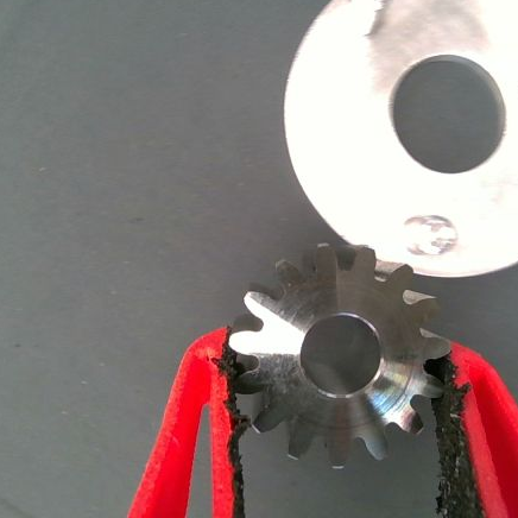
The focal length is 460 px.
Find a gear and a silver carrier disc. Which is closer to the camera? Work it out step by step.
Gear: pixel (339, 408), depth ≈ 8.3 cm
Silver carrier disc: pixel (471, 10), depth ≈ 19.1 cm
Compare the depths: 8.3 < 19.1
Answer: gear
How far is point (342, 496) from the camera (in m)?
0.191
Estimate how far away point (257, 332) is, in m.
0.085
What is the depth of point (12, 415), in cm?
19.0
